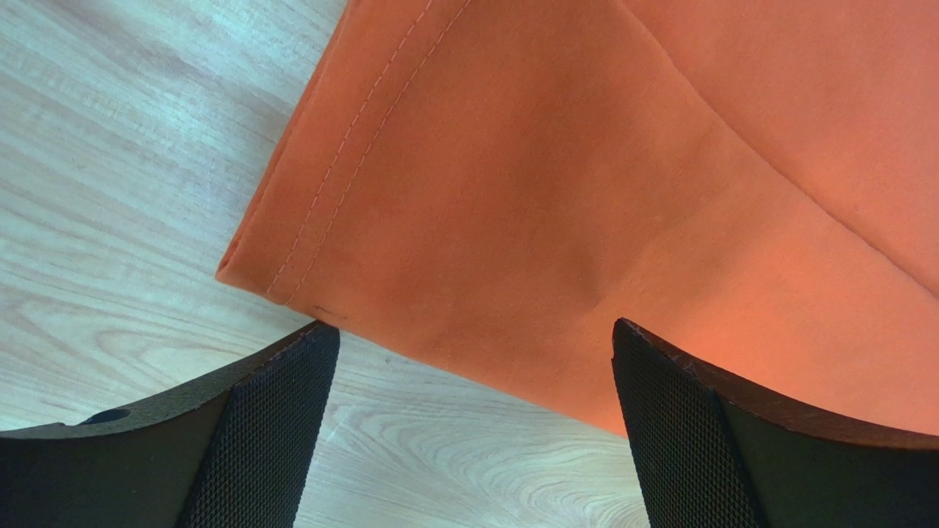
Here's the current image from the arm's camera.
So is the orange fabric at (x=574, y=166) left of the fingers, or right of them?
right

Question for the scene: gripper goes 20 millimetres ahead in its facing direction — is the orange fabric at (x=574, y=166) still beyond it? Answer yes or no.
yes

